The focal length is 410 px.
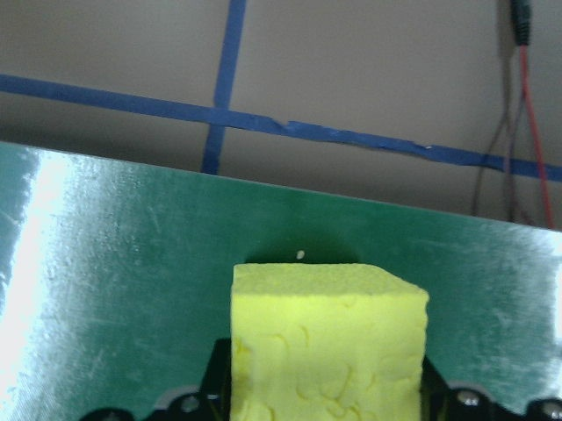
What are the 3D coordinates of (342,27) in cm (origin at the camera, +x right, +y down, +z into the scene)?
(3.6, -11.5, 25.5)

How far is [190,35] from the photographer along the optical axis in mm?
247

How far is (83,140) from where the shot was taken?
0.793ft

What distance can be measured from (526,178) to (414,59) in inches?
4.31

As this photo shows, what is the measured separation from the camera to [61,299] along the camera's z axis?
17.5 cm

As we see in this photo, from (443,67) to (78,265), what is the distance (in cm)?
24.1

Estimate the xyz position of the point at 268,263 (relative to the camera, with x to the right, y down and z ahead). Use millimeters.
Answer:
(-7, 25, 185)

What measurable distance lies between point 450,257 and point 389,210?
0.04m

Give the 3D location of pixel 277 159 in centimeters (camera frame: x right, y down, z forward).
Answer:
(-0.4, -3.2, 25.4)

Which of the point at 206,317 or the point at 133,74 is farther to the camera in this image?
the point at 133,74

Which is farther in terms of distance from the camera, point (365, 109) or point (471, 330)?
point (365, 109)

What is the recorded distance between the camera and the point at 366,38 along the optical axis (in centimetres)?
25.7

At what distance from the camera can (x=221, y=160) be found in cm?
25.0

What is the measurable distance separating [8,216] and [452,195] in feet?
0.81

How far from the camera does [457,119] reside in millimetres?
267

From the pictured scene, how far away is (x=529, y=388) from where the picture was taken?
200mm

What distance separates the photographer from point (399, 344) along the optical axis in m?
0.13

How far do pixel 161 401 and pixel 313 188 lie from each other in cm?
14.4

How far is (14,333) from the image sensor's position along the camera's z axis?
17.3 centimetres

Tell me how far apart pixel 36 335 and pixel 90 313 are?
0.080 feet

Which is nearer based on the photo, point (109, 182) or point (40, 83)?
point (109, 182)
